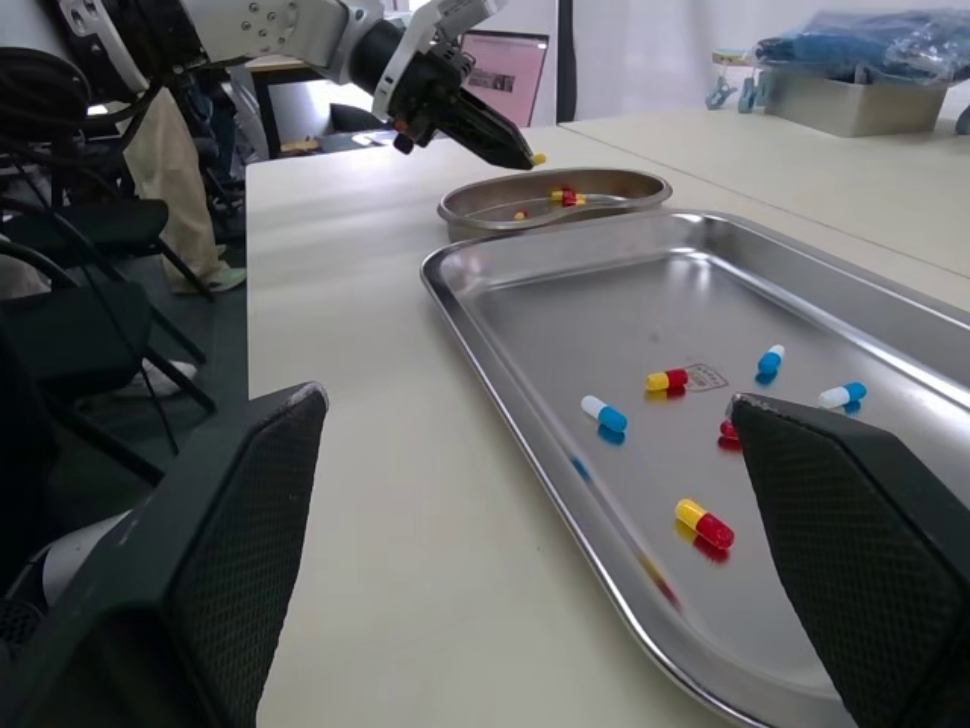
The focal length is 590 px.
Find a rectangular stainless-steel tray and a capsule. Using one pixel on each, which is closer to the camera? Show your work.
Rectangular stainless-steel tray: at (564, 314), depth ~ 32.6 cm
Capsule: at (708, 527), depth ~ 18.4 cm
Compare the depths: 18.4 < 32.6
Answer: capsule
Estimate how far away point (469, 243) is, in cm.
35.3
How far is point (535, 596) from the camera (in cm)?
17.7
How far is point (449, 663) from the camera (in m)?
0.161
